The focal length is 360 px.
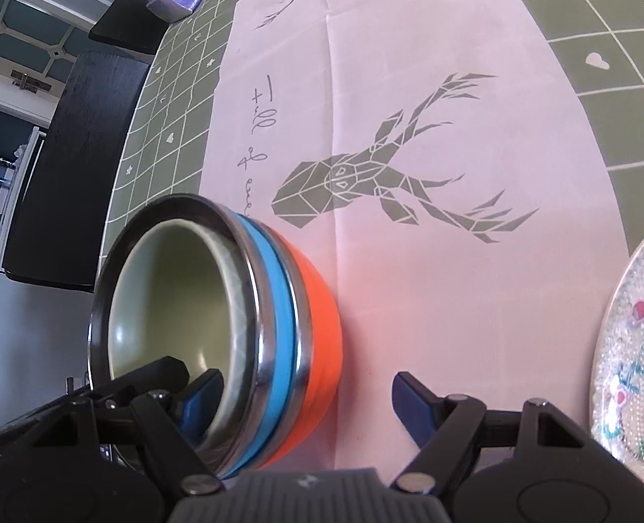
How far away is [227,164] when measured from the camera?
30.3 centimetres

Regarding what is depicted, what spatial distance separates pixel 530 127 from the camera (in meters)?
0.165

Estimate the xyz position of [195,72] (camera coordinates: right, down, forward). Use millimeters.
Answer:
(-157, -243, 403)

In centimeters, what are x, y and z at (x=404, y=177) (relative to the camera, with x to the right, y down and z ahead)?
(4.7, -4.8, 20.1)

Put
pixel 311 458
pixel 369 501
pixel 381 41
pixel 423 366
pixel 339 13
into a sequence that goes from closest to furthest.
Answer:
1. pixel 369 501
2. pixel 423 366
3. pixel 311 458
4. pixel 381 41
5. pixel 339 13

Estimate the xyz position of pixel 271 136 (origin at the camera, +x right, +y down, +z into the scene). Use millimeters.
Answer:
(-39, -100, 279)

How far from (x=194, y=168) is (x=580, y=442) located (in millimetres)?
353

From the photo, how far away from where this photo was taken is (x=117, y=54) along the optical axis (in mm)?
602

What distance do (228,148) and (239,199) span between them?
0.208 feet

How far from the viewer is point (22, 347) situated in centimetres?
124.6

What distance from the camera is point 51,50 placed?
44.40 inches

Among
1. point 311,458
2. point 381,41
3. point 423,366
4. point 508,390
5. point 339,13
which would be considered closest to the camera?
point 508,390

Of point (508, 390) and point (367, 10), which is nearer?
point (508, 390)

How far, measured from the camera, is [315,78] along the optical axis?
10.56 inches

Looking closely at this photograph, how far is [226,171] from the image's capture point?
0.302 m

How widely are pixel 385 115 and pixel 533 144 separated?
9.5 centimetres

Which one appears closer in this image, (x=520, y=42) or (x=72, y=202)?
(x=520, y=42)

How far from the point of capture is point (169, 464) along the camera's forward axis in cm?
5.6

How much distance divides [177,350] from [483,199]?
163mm

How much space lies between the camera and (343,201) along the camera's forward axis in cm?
22.1

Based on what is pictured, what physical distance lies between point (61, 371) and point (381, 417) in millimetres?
1823

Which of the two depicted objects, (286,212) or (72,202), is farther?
(72,202)

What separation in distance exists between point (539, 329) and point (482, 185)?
7.8 cm
